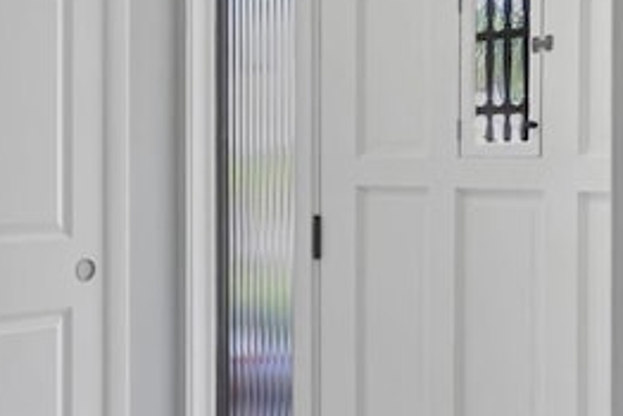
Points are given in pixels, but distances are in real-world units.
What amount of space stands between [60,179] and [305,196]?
2.10 ft

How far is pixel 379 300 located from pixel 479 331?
260mm

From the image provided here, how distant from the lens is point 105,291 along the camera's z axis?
2545mm

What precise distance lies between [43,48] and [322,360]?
3.48 ft

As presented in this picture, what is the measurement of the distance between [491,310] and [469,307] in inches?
2.0

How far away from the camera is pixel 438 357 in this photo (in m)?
2.18

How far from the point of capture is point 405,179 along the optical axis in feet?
7.28

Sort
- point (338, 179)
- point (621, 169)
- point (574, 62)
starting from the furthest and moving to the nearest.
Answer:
1. point (338, 179)
2. point (574, 62)
3. point (621, 169)

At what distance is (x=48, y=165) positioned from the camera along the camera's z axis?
2.41 meters

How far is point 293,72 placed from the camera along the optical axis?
2456 millimetres

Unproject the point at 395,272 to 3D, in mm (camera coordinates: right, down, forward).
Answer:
(187, 148, 2259)

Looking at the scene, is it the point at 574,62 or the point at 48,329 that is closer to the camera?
the point at 574,62

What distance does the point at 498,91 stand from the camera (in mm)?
2070

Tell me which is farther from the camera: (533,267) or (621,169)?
(533,267)

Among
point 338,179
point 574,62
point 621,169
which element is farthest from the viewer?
point 338,179

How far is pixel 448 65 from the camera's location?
84.2 inches

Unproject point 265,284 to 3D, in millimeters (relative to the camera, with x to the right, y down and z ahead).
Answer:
(-128, 205, 2581)

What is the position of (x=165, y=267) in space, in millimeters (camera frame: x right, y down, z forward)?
(-418, 170, 2693)

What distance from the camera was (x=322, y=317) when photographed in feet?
7.82

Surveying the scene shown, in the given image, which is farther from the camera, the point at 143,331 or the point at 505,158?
the point at 143,331

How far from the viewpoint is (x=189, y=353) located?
8.86 feet

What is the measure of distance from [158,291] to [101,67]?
2.13 feet

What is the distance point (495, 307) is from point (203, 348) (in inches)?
37.3
